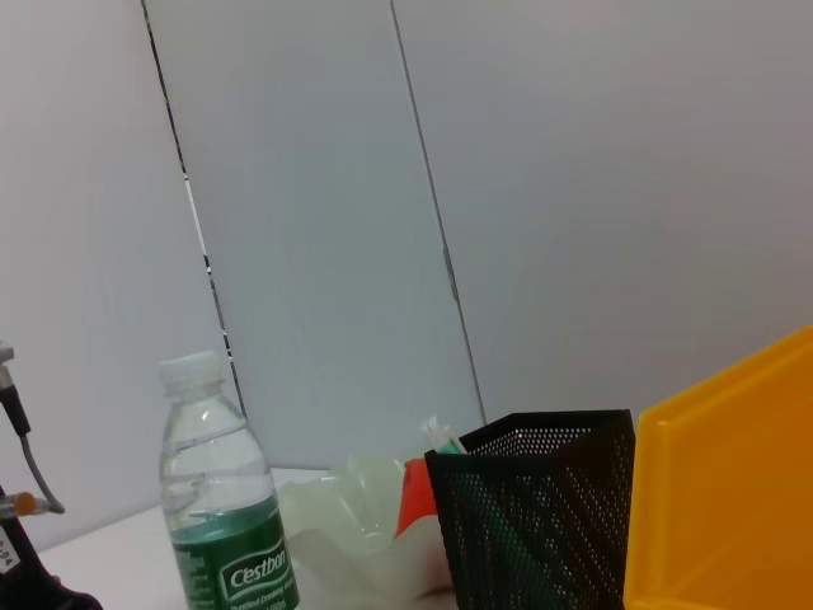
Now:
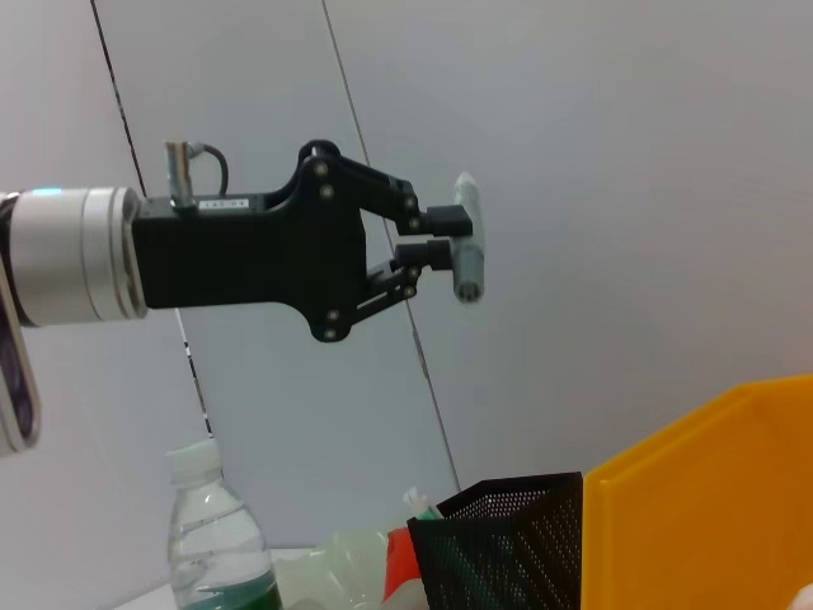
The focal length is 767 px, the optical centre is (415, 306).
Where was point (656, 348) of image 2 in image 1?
[718, 277]
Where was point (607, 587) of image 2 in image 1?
[659, 547]
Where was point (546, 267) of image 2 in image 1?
[598, 181]
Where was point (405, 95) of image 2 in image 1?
out of view
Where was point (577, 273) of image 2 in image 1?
[633, 189]
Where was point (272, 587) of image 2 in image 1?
[273, 515]
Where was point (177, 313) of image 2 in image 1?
[195, 220]
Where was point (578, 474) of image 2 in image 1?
[626, 413]
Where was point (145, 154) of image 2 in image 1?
[165, 46]
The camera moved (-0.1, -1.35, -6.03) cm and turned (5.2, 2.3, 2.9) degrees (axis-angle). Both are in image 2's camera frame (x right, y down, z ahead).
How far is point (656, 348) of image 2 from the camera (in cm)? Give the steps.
Same point in image 1: (718, 277)
Lens distortion: small
With the camera's turn undone = (718, 277) rotated by (-5.2, -2.3, -2.9) degrees = (683, 332)
Parallax in x = 683 - 656 = 27 px
Pixels from centre = 683 - 415 = 268 px
Depth = (focal length · move right - pixels from centre · move ahead) / parallax = (767 · (-0.1) - 268 · (-6.03)) / 27 = (-76.7 - (-1616.04)) / 27 = 1539.34 / 27 = 57.0 cm
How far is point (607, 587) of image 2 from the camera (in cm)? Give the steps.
Same point in image 1: (659, 547)
Lens distortion: small
With the camera's turn undone = (659, 547) rotated by (-5.2, -2.3, -2.9) degrees = (647, 610)
Parallax in x = 647 - 607 = 40 px
Pixels from centre = 647 - 415 = 232 px
Depth = (focal length · move right - pixels from centre · move ahead) / parallax = (767 · (-0.1) - 232 · (-6.03)) / 40 = (-76.7 - (-1398.96)) / 40 = 1322.26 / 40 = 33.1 cm
